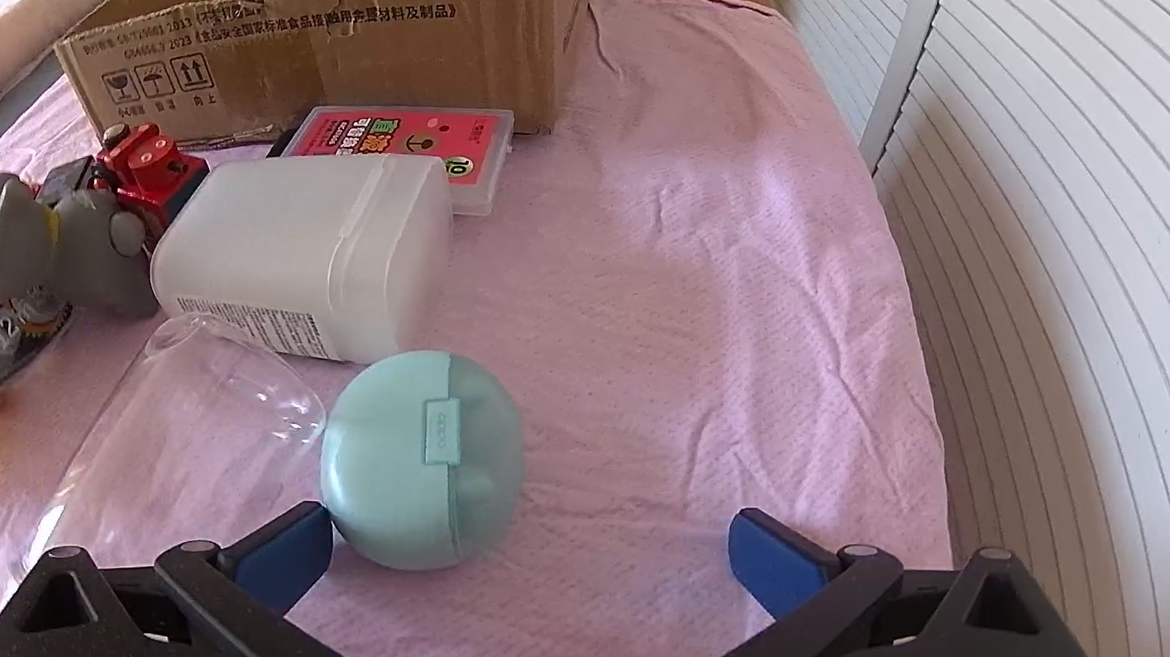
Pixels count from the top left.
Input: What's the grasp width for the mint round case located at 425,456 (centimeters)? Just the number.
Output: 4.9
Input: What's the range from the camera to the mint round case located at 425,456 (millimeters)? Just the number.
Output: 140
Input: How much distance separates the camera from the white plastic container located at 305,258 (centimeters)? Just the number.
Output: 15.8
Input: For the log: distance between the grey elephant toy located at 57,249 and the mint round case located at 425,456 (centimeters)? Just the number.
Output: 15.4
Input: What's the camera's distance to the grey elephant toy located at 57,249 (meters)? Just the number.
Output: 0.163
